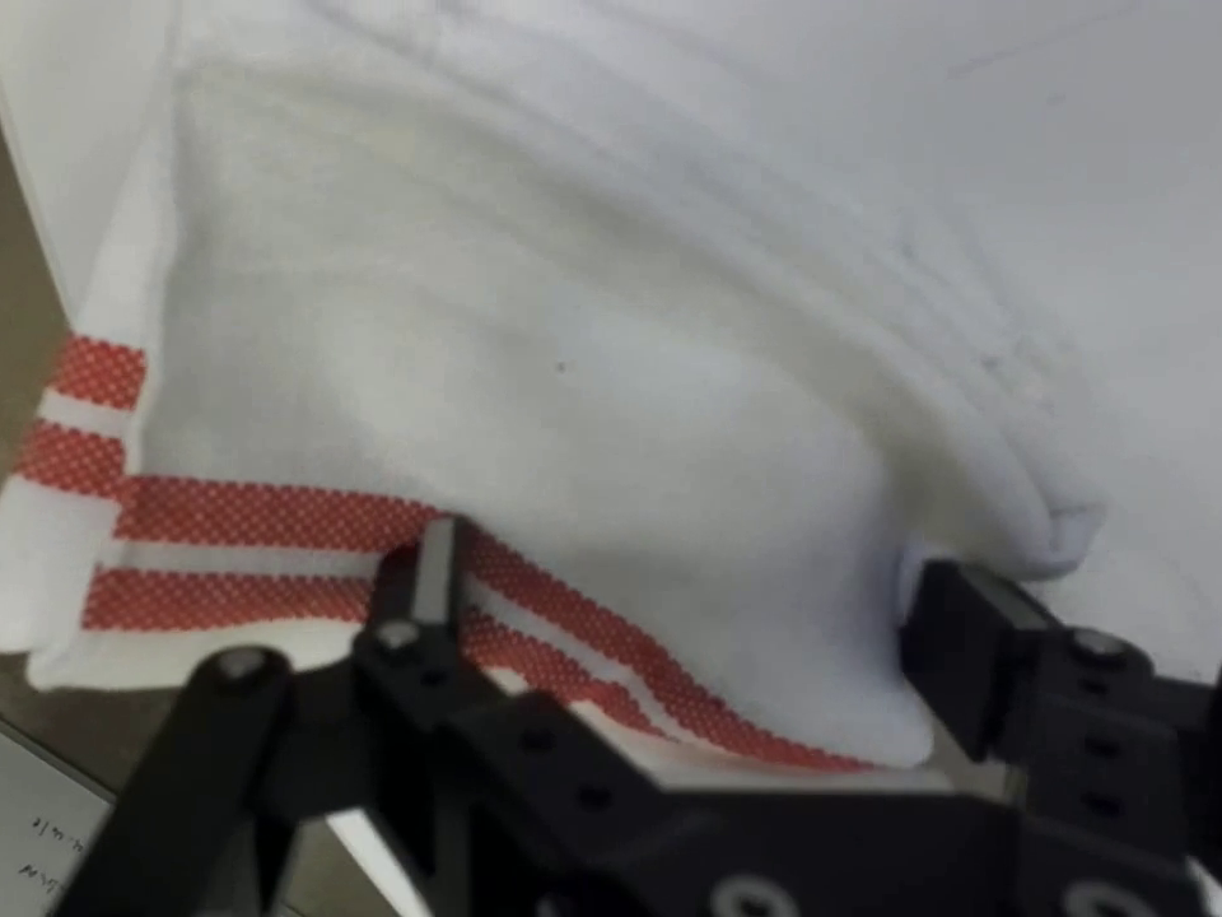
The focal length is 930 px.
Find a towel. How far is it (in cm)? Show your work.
Position in the image: (511, 288)
Edge pixels: (78, 313), (1066, 418)
Size in the image = √((1066 − 78)² + (418 − 313)²) = 994 px
Real size ≈ 16.1 cm
Depth = focal length × real size ÷ size in the image = 930 × 16.1 ÷ 994 = 15.1 cm
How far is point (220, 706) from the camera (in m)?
0.106
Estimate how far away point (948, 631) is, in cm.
13.6
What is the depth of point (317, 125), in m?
0.139
